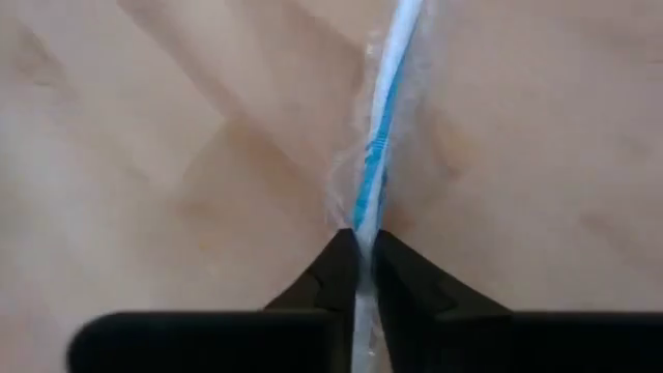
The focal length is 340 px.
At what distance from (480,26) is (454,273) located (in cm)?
8.3

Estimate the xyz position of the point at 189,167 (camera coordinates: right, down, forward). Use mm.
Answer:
(-58, -9, 135)

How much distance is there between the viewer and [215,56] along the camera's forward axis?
0.139 metres

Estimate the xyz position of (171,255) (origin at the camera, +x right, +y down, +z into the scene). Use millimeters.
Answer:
(-64, 26, 132)

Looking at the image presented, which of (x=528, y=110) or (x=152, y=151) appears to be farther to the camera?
(x=152, y=151)

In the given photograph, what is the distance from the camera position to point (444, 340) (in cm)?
5.3

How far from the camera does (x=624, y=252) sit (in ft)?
0.309

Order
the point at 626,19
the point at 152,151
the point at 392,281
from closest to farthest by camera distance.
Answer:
the point at 392,281 < the point at 626,19 < the point at 152,151

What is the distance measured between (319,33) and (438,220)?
82mm

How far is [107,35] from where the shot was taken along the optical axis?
0.512 ft

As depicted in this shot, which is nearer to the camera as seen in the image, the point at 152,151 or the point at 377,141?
the point at 377,141

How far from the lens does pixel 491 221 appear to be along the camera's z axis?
0.104 meters

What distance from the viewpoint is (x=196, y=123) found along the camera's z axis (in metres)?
0.137

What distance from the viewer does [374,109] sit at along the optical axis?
11.7cm

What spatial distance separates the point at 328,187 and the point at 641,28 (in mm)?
108

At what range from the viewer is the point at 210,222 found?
0.129m

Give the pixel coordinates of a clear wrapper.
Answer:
(382,135)

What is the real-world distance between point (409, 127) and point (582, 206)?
0.057 m
